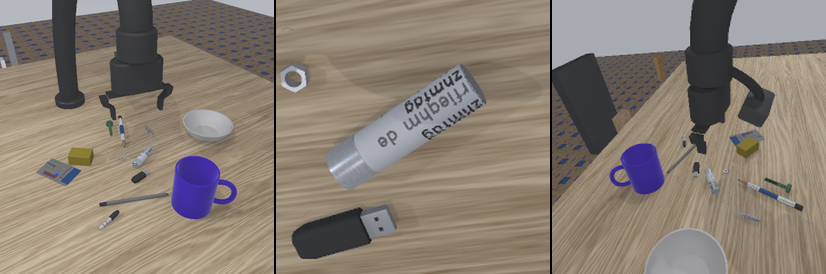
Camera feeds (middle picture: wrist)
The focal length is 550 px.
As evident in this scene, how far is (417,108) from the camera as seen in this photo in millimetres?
204

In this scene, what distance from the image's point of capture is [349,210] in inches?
9.44

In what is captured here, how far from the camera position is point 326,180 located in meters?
0.237

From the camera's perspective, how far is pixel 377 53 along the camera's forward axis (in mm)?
212
